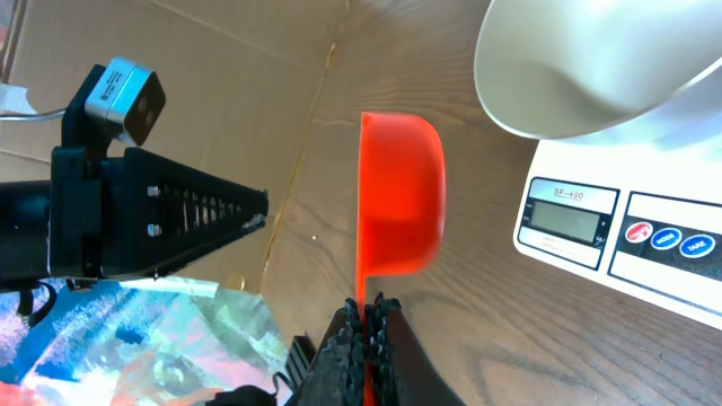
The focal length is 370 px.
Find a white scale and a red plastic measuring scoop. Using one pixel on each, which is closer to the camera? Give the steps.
White scale: pixel (621, 218), depth ≈ 23.0 cm
Red plastic measuring scoop: pixel (402, 179), depth ≈ 9.4 cm
Compare the depths: 9.4 < 23.0
Answer: red plastic measuring scoop
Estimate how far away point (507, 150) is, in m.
0.350
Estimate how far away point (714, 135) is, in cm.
19.1
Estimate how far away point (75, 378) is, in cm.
84.3
